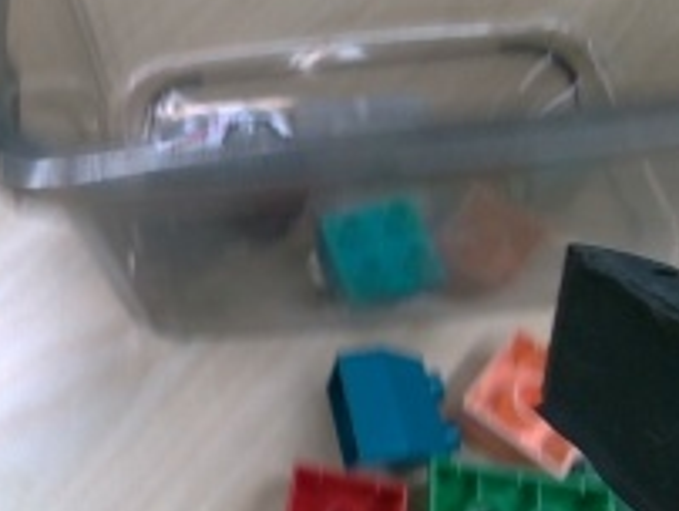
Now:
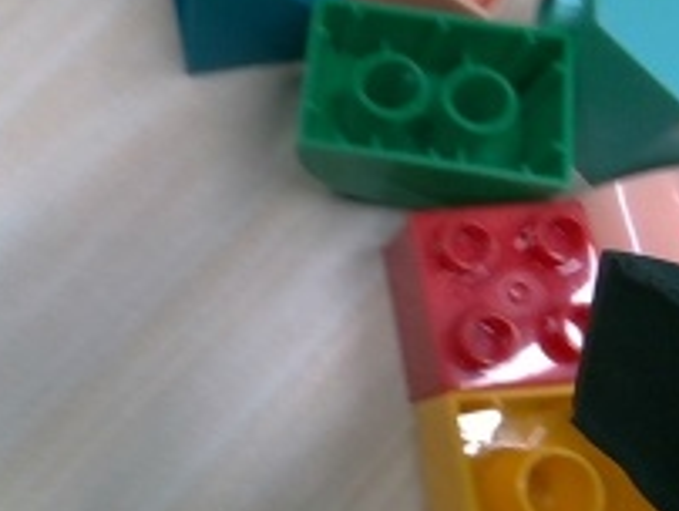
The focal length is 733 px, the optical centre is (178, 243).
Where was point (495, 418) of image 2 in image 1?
out of view
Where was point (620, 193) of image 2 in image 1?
out of view
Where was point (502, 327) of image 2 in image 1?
out of view
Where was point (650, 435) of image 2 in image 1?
on the gripper
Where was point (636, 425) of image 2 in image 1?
on the gripper
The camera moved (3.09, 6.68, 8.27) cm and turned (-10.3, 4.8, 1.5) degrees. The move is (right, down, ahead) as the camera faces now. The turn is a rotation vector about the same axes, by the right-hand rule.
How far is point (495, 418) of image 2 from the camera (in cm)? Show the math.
In image 1: out of view, so can't triangulate
Depth by eye ≈ 12.4 cm
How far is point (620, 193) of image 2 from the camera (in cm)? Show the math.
In image 1: out of view, so can't triangulate
Depth by eye ≈ 13.2 cm
